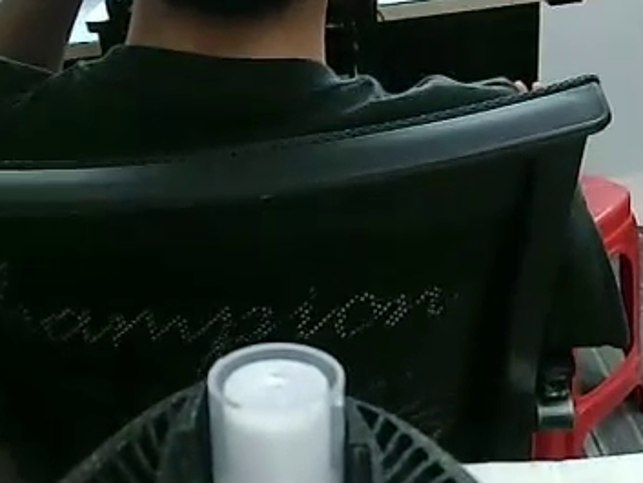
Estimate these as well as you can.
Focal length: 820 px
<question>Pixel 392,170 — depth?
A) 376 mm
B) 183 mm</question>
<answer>A)</answer>
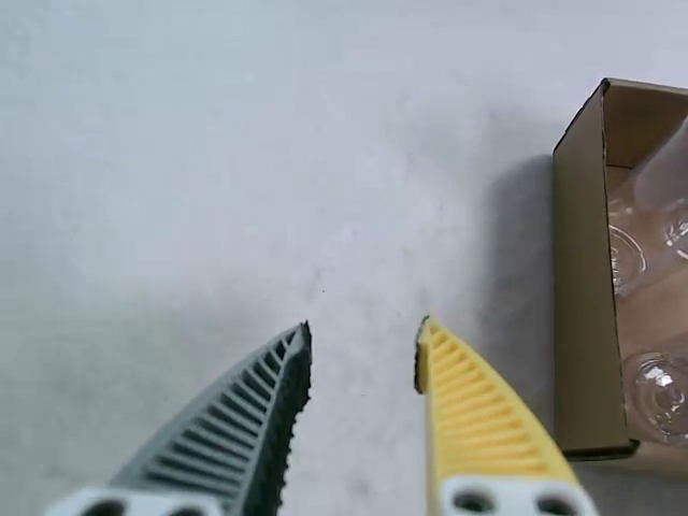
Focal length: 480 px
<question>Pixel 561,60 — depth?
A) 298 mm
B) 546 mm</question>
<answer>A)</answer>
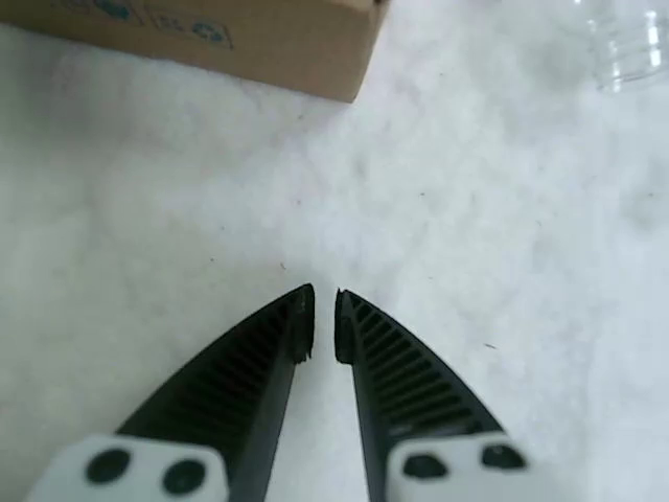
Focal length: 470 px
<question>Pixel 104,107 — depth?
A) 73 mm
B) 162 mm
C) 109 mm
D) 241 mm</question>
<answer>B)</answer>
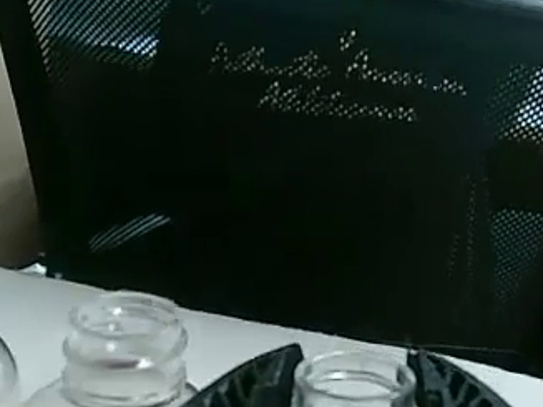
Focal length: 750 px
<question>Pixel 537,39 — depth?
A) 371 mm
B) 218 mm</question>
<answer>A)</answer>
